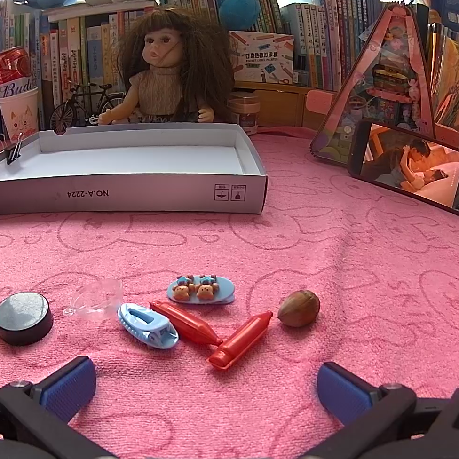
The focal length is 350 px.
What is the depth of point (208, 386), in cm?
15.6
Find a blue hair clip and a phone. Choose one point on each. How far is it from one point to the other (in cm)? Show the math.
Blue hair clip: at (152, 328), depth ≈ 16.6 cm
Phone: at (400, 160), depth ≈ 37.3 cm
Gap across the image ≈ 31.7 cm
Depth gap = 37.3 - 16.6 = 20.7 cm
Total distance = sqrt(gap across the image^2 + depth gap^2) = sqrt(31.7^2 + 20.7^2) = 37.9 cm
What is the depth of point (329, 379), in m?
0.130
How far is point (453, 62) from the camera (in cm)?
46.0
